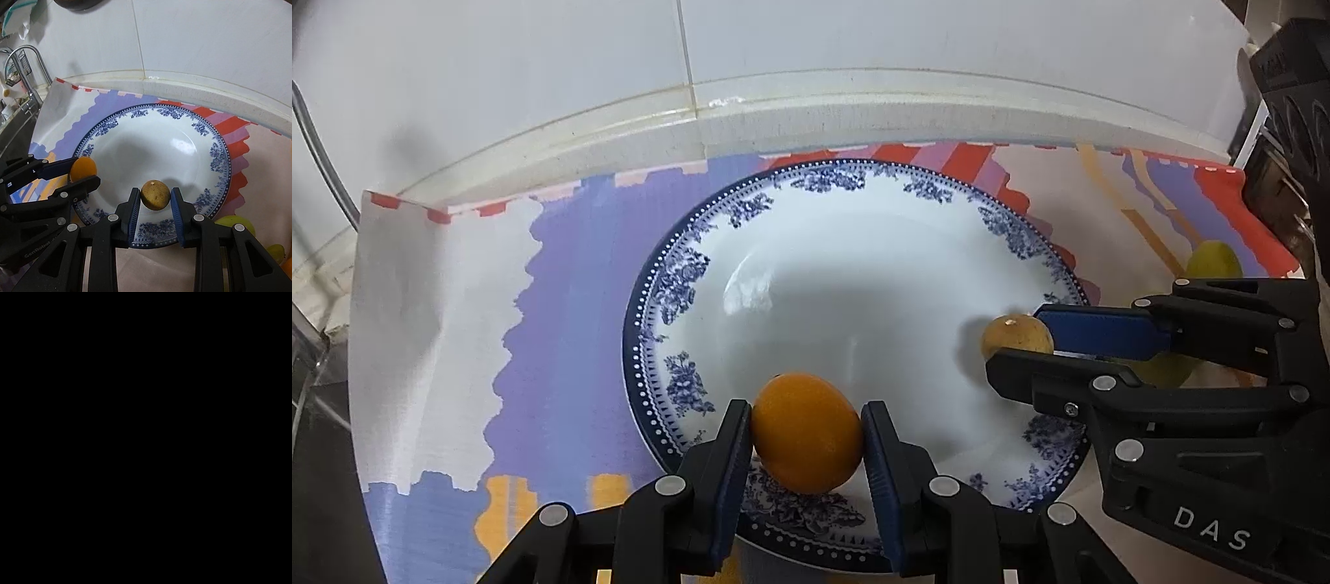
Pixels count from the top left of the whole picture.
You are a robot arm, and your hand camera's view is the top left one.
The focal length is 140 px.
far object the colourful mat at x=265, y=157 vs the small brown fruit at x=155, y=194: the colourful mat
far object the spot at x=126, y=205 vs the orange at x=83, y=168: the orange at x=83, y=168
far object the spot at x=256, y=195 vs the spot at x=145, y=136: the spot at x=145, y=136
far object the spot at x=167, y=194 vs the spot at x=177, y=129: the spot at x=177, y=129
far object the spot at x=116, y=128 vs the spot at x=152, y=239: the spot at x=116, y=128
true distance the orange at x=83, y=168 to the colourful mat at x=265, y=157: 25 cm
